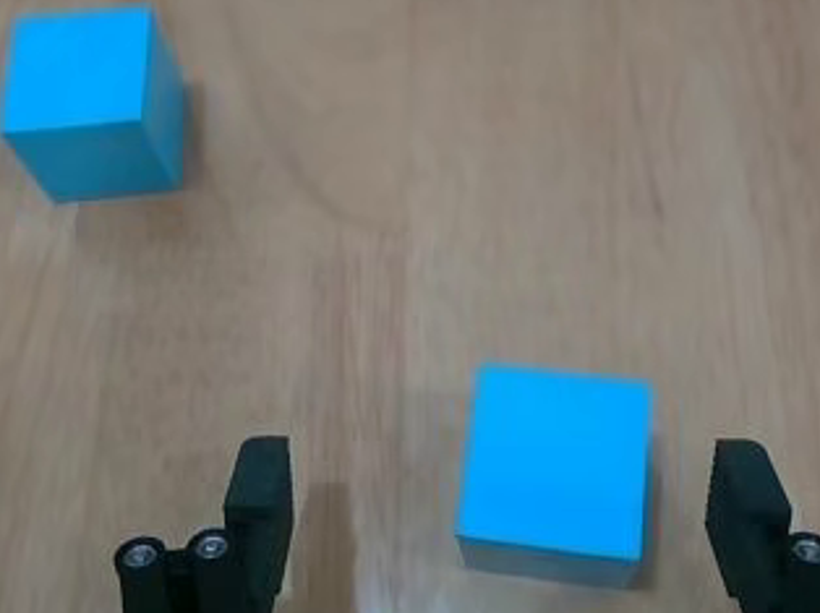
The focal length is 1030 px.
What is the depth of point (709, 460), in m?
0.199
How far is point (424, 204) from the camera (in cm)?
23.2
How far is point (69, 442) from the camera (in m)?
0.210
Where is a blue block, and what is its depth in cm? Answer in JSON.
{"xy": [557, 468], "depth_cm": 17.0}
